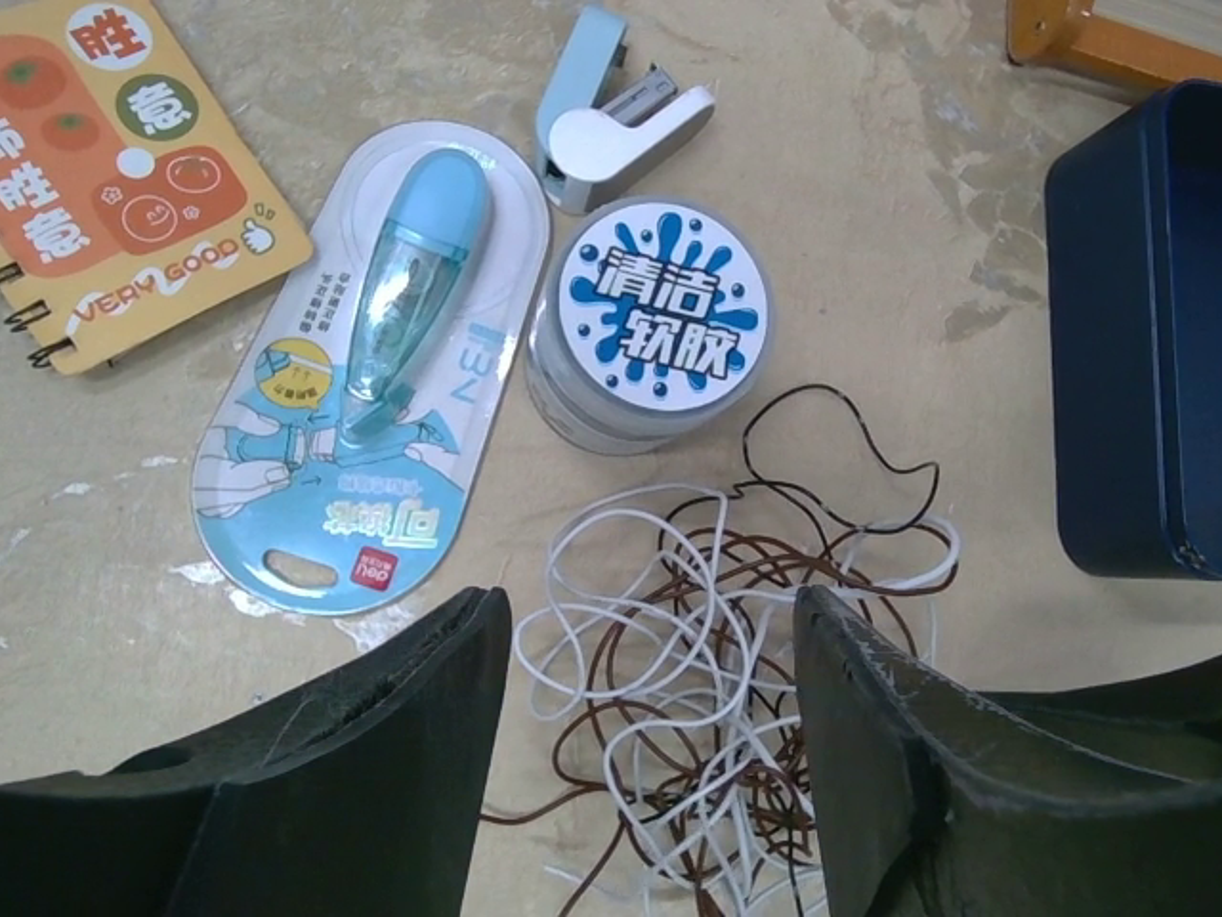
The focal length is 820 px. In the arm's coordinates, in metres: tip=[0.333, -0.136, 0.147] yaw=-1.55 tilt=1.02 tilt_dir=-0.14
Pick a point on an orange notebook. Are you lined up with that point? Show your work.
Orange notebook: at (52, 125)
Where the gripper would land if lowered vertically: (560, 604)
Offset right in the picture ≈ -0.156 m
Offset up in the picture ≈ 0.137 m
Picture right, in the arm's axes = (cos(yaw), sin(yaw)) = (cos(-1.55), sin(-1.55)) = (0.021, -1.000)
Picture up, in the arm's axes = (-sin(yaw), cos(yaw)) = (1.000, 0.021)
Move = offset right × picture right + offset up × picture up = -0.156 × (0.021, -1.000) + 0.137 × (1.000, 0.021) = (0.134, 0.159) m
Target = tip + move = (0.333, -0.136) + (0.134, 0.159) = (0.467, 0.023) m
Distance to move = √(0.134² + 0.159²) = 0.208 m
Lined up (within 0.02 m)? 0.208 ≥ 0.02, so no
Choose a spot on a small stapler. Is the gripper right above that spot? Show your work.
Small stapler: at (610, 142)
Where the gripper would land if lowered vertically: (560, 604)
Offset right in the picture ≈ 0.007 m
Offset up in the picture ≈ 0.149 m
Picture right, in the arm's axes = (cos(yaw), sin(yaw)) = (cos(-1.55), sin(-1.55)) = (0.021, -1.000)
Picture up, in the arm's axes = (-sin(yaw), cos(yaw)) = (1.000, 0.021)
Move = offset right × picture right + offset up × picture up = 0.007 × (0.021, -1.000) + 0.149 × (1.000, 0.021) = (0.149, -0.004) m
Target = tip + move = (0.333, -0.136) + (0.149, -0.004) = (0.482, -0.140) m
Distance to move = √(0.149² + (-0.004)²) = 0.149 m
Lined up (within 0.02 m)? 0.149 ≥ 0.02, so no
